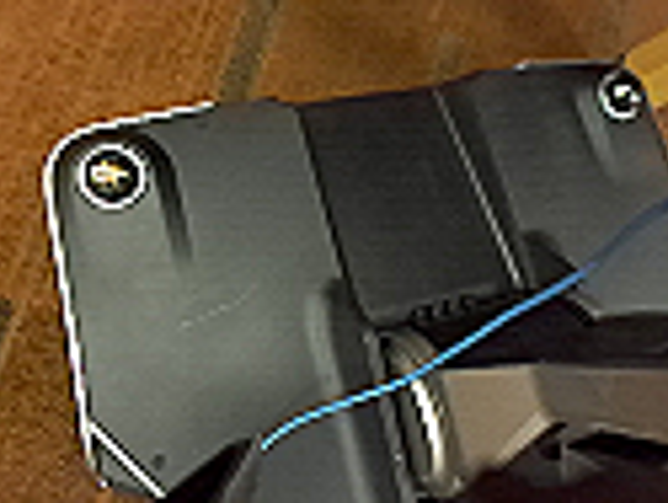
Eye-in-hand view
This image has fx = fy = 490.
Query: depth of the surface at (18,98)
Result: 657 millimeters
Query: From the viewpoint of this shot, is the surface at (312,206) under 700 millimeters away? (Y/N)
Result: Y
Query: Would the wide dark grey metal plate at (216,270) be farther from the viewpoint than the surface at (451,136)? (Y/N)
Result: N
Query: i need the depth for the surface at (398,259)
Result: 467 millimeters
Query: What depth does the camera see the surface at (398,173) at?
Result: 500 millimeters
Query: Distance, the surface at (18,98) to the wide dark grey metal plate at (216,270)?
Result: 472 millimeters
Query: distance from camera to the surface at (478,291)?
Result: 480 millimeters
